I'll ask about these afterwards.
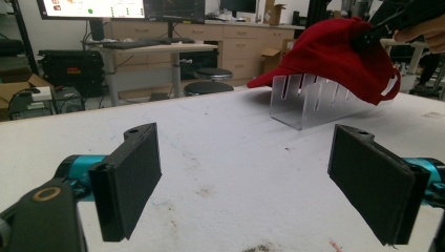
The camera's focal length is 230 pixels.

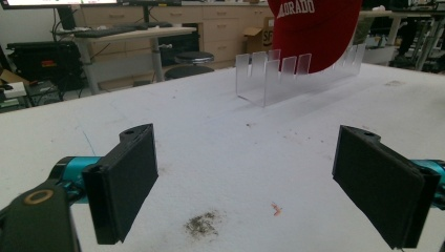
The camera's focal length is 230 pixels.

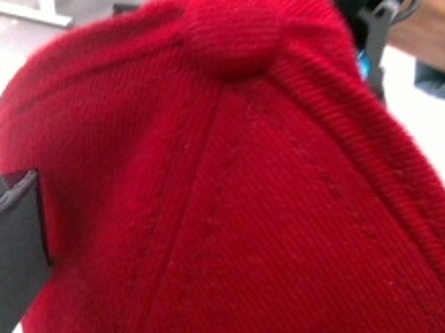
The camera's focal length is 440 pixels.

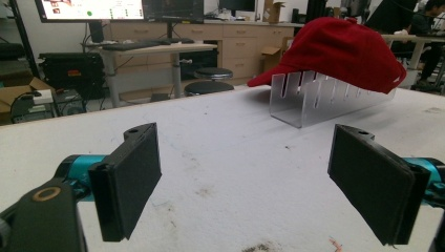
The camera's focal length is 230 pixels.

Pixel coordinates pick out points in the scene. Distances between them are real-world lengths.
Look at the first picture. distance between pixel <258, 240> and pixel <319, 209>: 6 centimeters
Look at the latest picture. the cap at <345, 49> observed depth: 34 centimeters
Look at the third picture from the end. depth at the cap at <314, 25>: 35 centimeters
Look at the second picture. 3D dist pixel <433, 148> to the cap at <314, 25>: 23 centimeters
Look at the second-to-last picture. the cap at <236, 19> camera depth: 8 centimeters
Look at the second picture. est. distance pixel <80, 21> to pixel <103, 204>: 256 centimeters
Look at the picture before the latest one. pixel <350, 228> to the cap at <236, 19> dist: 4 centimeters
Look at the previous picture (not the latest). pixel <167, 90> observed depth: 9 centimeters
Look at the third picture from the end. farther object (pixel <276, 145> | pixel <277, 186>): pixel <276, 145>
